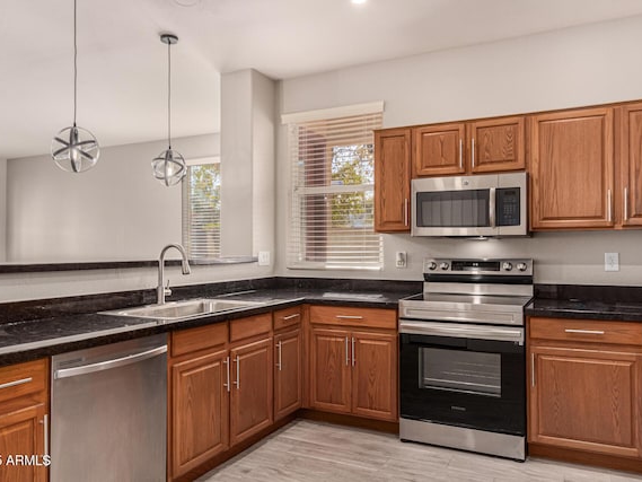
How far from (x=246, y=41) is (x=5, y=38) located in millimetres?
1737

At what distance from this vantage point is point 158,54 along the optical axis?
12.6ft

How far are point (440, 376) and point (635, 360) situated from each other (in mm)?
1059

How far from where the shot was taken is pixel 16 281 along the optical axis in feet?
7.73

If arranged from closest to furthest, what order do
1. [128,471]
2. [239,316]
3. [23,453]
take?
[23,453]
[128,471]
[239,316]

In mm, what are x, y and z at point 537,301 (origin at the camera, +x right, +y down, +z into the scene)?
(1373, 386, 3088)

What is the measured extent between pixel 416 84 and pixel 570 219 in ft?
5.11

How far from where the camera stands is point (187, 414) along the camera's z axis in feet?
8.18

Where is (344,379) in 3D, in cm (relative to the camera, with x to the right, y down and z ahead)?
(16, 95, 336)

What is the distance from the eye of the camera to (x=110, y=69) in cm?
418

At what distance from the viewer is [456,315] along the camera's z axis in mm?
2975

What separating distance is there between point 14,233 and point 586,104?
8713 mm

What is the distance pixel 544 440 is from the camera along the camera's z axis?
9.16 ft

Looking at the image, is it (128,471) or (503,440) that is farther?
(503,440)

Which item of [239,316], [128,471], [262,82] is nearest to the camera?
[128,471]

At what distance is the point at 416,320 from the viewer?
3.09m

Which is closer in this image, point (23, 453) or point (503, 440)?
point (23, 453)

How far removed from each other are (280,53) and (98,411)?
2.80 metres

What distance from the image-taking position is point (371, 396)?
328 cm

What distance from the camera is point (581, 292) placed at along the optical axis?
3197 mm

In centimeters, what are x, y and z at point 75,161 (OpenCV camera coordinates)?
(-155, -50, 313)

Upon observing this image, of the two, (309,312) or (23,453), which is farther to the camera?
(309,312)

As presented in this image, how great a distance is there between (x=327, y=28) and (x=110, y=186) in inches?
195
